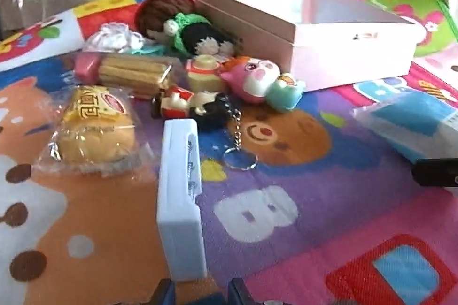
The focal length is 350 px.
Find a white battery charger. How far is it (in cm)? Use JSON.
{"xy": [181, 196], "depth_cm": 14.8}
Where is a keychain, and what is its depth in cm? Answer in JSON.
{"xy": [195, 107], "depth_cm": 24.9}
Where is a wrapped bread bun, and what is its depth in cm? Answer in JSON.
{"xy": [94, 130], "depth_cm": 21.6}
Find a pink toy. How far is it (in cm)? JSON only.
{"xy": [246, 79], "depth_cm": 26.3}
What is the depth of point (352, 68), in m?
0.313
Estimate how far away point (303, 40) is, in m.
0.266
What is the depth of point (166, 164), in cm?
15.7
